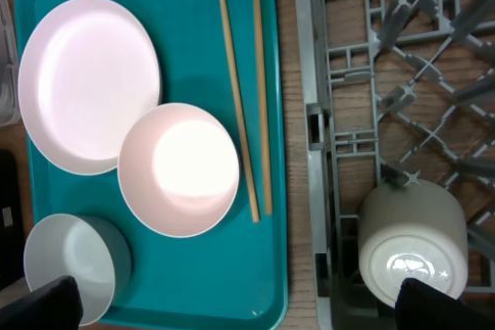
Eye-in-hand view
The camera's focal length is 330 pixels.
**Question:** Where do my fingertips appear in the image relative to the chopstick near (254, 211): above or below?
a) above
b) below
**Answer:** b

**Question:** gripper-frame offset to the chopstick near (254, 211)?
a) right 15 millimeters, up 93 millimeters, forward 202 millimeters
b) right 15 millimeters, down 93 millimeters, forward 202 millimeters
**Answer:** b

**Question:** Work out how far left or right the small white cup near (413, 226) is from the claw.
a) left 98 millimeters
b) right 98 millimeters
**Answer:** b

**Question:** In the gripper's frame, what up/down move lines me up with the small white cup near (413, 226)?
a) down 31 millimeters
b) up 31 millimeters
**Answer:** a

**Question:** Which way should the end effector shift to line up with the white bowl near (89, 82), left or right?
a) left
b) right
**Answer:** a

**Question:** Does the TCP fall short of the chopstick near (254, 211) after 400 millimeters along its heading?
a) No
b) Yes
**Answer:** a

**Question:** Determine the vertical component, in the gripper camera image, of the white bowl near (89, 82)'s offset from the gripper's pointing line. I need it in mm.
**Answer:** up 12 millimeters

